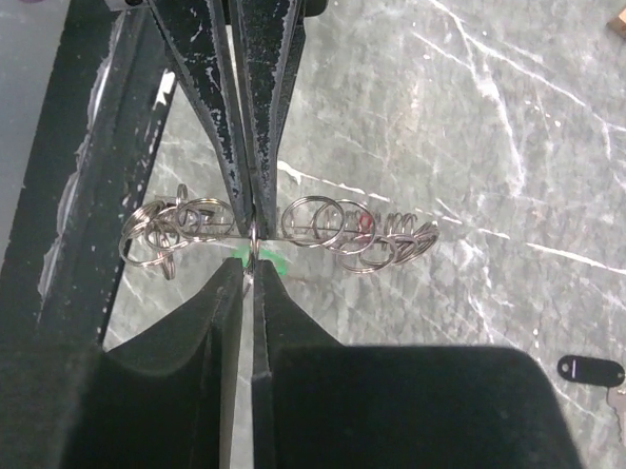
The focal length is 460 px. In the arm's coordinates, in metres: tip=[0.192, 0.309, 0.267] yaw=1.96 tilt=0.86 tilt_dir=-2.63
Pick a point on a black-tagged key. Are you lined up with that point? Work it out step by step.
Black-tagged key: at (580, 369)
Spot straight below the gripper: (302, 229)
Offset right in the image ~ 0.230 m
Offset up in the image ~ -0.115 m
Image right, in the arm's axes = (cos(yaw), sin(yaw)) = (cos(1.96), sin(1.96)) = (-0.379, 0.925)
Image up, in the arm's axes = (-sin(yaw), cos(yaw)) = (-0.925, -0.379)
Move = offset right * image right + offset up * image up = 0.230 * (-0.379, 0.925) + (-0.115) * (-0.925, -0.379) = (0.019, 0.256) m
New position = tip + move = (0.192, 0.309) + (0.019, 0.256) = (0.211, 0.565) m
Distance to move = sqrt(0.019**2 + 0.256**2) = 0.257 m
Lined up (within 0.02 m)? 0.257 >= 0.02, so no
